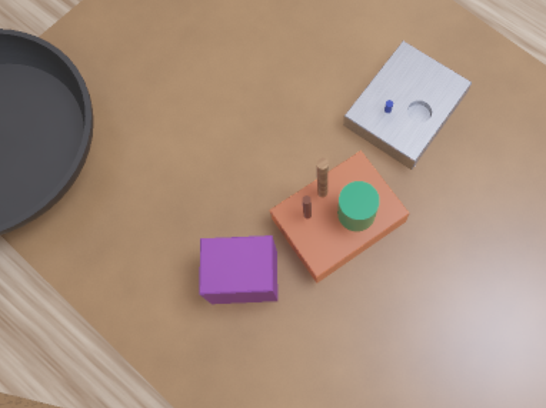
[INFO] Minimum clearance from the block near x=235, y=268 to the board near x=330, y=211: 8 millimeters
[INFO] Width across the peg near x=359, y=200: 21 millimeters
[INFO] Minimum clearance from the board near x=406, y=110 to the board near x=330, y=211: 14 millimeters
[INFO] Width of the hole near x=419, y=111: 15 millimeters
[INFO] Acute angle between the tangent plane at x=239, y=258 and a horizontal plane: 0 degrees
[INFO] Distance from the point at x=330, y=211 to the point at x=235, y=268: 63 millimeters
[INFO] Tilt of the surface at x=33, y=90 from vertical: 90 degrees
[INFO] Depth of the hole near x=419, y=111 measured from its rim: 6 millimeters
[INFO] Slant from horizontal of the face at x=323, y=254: 0 degrees
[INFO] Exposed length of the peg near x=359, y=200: 24 millimeters
